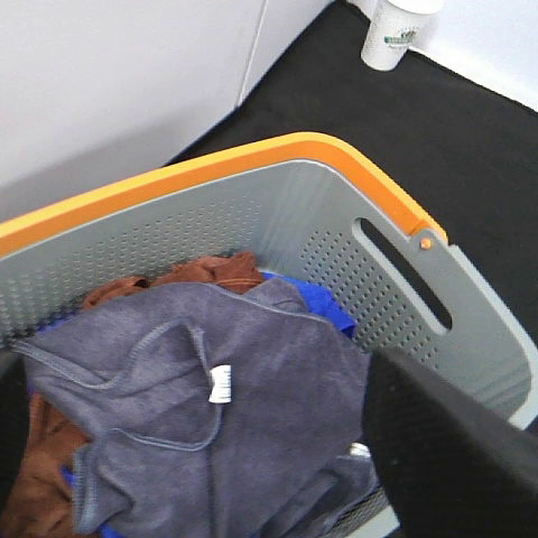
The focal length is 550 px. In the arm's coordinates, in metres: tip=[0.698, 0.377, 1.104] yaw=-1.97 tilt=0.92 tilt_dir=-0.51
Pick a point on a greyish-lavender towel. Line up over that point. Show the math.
Greyish-lavender towel: pixel (176, 464)
Where the gripper would land: (122, 520)
Error right in the picture: about 0.036 m
Error up in the picture: about 0.036 m
Picture right, in the arm's axes = (cos(yaw), sin(yaw)) = (cos(-1.97), sin(-1.97)) = (-0.389, -0.921)
Picture up, in the arm's axes = (-sin(yaw), cos(yaw)) = (0.921, -0.389)
Move = error right * picture right + error up * picture up = 0.036 * (-0.389, -0.921) + 0.036 * (0.921, -0.389) = (0.019, -0.047) m
Goal = tip + move = (0.698, 0.377) + (0.019, -0.047) = (0.717, 0.330) m
Length of the move = sqrt(0.019^2 + (-0.047)^2) = 0.051 m
Already lined up (within 0.02 m)? 0.051 >= 0.02, so no
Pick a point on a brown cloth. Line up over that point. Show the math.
Brown cloth: pixel (235, 274)
Where the gripper would land: (122, 520)
Error right in the picture: about 0.091 m
Error up in the picture: about 0.208 m
Picture right, in the arm's axes = (cos(yaw), sin(yaw)) = (cos(-1.97), sin(-1.97)) = (-0.389, -0.921)
Picture up, in the arm's axes = (-sin(yaw), cos(yaw)) = (0.921, -0.389)
Move = error right * picture right + error up * picture up = 0.091 * (-0.389, -0.921) + 0.208 * (0.921, -0.389) = (0.156, -0.165) m
Goal = tip + move = (0.698, 0.377) + (0.156, -0.165) = (0.854, 0.212) m
Length of the move = sqrt(0.156^2 + (-0.165)^2) = 0.227 m
Already lined up (within 0.02 m)? 0.227 >= 0.02, so no
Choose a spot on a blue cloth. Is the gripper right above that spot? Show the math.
Blue cloth: pixel (317, 297)
Where the gripper would land: (122, 520)
Error right in the picture: about 0.177 m
Error up in the picture: about 0.200 m
Picture right, in the arm's axes = (cos(yaw), sin(yaw)) = (cos(-1.97), sin(-1.97)) = (-0.389, -0.921)
Picture up, in the arm's axes = (-sin(yaw), cos(yaw)) = (0.921, -0.389)
Move = error right * picture right + error up * picture up = 0.177 * (-0.389, -0.921) + 0.200 * (0.921, -0.389) = (0.115, -0.241) m
Goal = tip + move = (0.698, 0.377) + (0.115, -0.241) = (0.813, 0.136) m
Length of the move = sqrt(0.115^2 + (-0.241)^2) = 0.267 m
Lined up (within 0.02 m)? 0.267 >= 0.02, so no
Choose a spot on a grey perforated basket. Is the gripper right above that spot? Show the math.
Grey perforated basket: pixel (280, 198)
Where the gripper would land: (122, 520)
Error right in the picture: about 0.127 m
Error up in the picture: about 0.266 m
Picture right, in the arm's axes = (cos(yaw), sin(yaw)) = (cos(-1.97), sin(-1.97)) = (-0.389, -0.921)
Picture up, in the arm's axes = (-sin(yaw), cos(yaw)) = (0.921, -0.389)
Move = error right * picture right + error up * picture up = 0.127 * (-0.389, -0.921) + 0.266 * (0.921, -0.389) = (0.196, -0.220) m
Goal = tip + move = (0.698, 0.377) + (0.196, -0.220) = (0.894, 0.157) m
Length of the move = sqrt(0.196^2 + (-0.220)^2) = 0.295 m
Lined up (within 0.02 m)? 0.295 >= 0.02, so no
